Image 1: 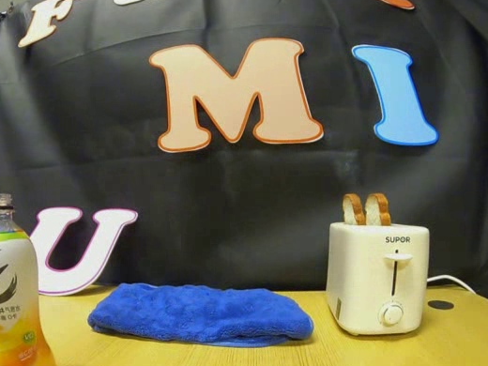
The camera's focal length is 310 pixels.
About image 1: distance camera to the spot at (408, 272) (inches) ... 14
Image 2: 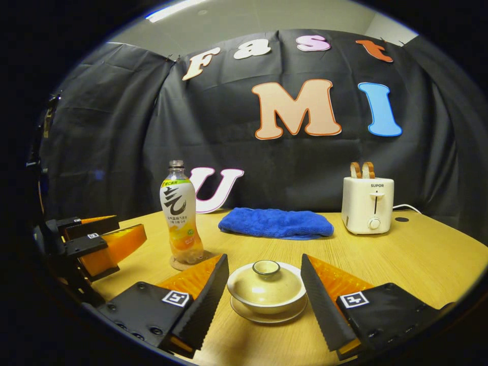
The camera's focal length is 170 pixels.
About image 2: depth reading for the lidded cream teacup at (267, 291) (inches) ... 5
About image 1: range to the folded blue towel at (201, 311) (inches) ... 16
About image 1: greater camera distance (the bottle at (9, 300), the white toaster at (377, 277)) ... white toaster
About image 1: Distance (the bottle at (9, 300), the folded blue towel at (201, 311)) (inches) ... 11
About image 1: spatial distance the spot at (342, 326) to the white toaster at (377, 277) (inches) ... 4
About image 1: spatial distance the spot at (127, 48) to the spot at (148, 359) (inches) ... 34
